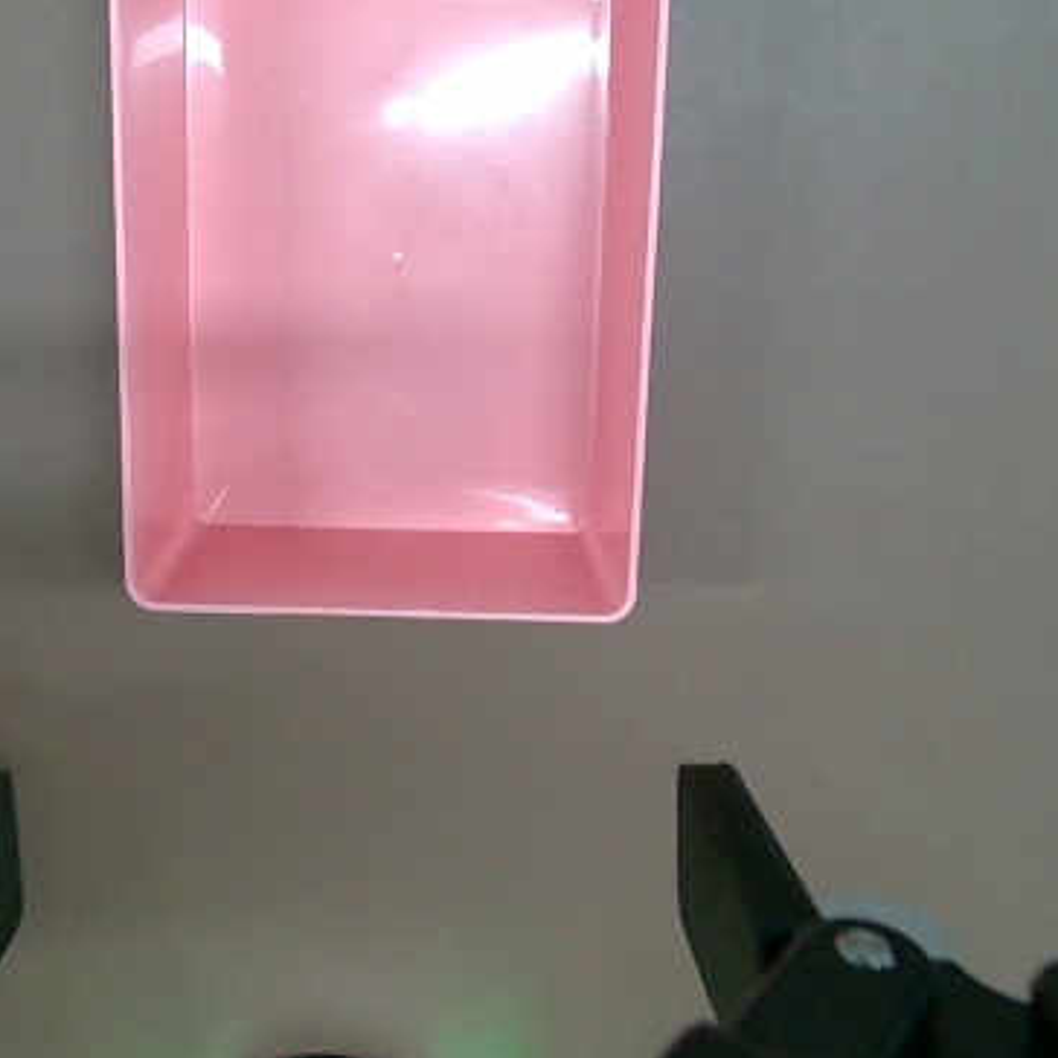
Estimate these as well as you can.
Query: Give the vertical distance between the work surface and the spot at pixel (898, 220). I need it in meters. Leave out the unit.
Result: 0.000
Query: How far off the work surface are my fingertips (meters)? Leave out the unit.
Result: 0.448
